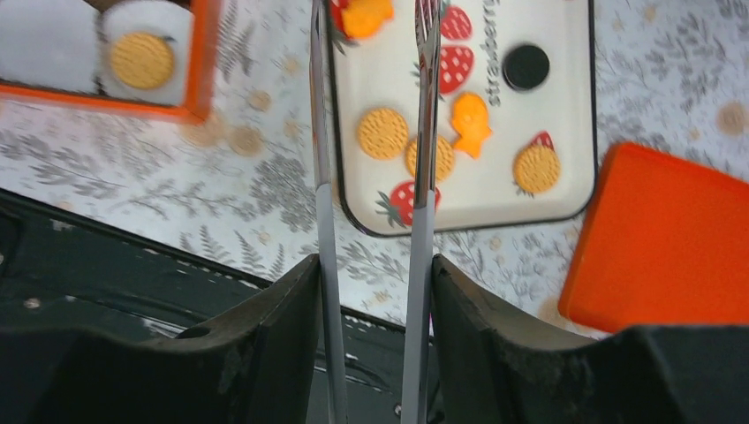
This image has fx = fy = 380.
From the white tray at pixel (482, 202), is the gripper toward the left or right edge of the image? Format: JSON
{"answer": "left"}
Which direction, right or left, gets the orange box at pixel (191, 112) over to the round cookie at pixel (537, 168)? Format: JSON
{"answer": "right"}
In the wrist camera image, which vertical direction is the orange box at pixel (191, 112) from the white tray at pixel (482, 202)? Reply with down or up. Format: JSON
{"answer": "up"}
